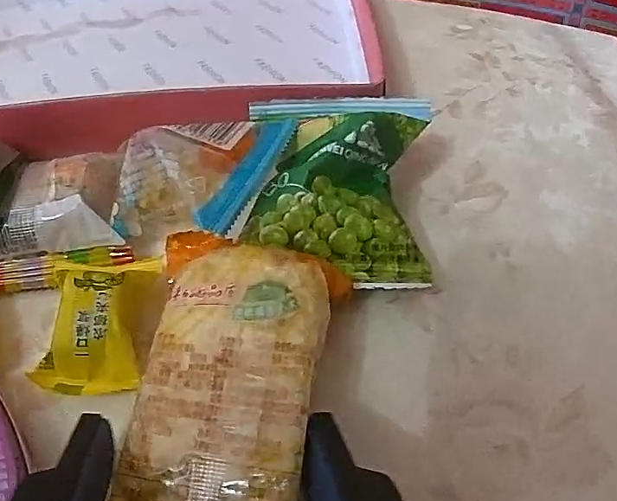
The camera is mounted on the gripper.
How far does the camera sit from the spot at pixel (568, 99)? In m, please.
0.229m
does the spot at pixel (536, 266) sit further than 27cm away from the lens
No
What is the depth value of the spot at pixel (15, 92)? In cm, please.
22.4cm
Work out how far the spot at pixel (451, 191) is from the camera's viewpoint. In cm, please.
18.7cm
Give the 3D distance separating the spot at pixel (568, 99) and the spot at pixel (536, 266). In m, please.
0.113m
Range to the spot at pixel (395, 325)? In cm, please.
15.0cm
